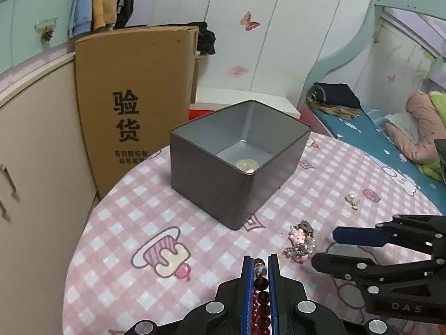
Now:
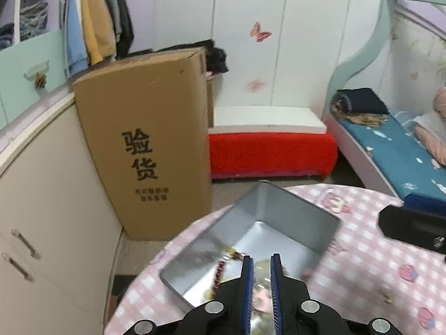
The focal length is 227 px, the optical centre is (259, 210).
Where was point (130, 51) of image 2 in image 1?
[127, 24]
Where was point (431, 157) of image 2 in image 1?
[399, 151]
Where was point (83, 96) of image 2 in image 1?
[83, 54]
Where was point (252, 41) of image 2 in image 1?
[241, 29]
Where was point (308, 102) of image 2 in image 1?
[286, 92]
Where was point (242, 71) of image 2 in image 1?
[227, 56]
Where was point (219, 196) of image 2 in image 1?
hidden
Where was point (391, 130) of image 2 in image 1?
[362, 124]
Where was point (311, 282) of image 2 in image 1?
[285, 182]
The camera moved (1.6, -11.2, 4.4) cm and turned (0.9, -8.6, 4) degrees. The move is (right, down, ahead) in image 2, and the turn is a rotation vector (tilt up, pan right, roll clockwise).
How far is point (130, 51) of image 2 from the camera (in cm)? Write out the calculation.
Same point in image 1: (127, 24)
Lens distortion: too large to triangulate
Estimated depth ≈ 87.2 cm
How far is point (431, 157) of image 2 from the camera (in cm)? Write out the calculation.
Same point in image 1: (399, 151)
Lens distortion: too large to triangulate
Estimated depth ≈ 110.7 cm
